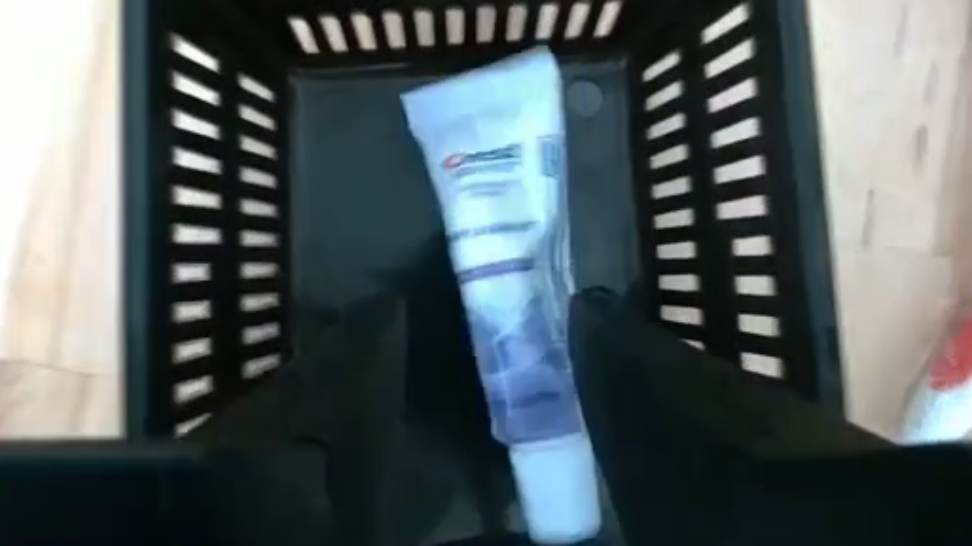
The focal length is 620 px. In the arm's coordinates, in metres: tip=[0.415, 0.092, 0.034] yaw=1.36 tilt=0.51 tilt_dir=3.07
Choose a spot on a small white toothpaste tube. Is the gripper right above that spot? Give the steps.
Small white toothpaste tube: pixel (487, 120)
Where the gripper would land: (490, 323)
Offset right in the image: about 0.000 m
Offset up in the image: about 0.043 m
Image right, in the arm's axes = (cos(yaw), sin(yaw)) = (cos(1.36), sin(1.36)) = (0.209, 0.978)
Image up, in the arm's axes = (-sin(yaw), cos(yaw)) = (-0.978, 0.209)
Move = offset right * image right + offset up * image up = 0.000 * (0.209, 0.978) + 0.043 * (-0.978, 0.209) = (-0.042, 0.009) m
Target = tip + move = (0.415, 0.092) + (-0.042, 0.009) = (0.373, 0.101) m
Length of the move = sqrt((-0.042)^2 + 0.009^2) = 0.043 m
Lined up (within 0.02 m)? 0.043 >= 0.02, so no
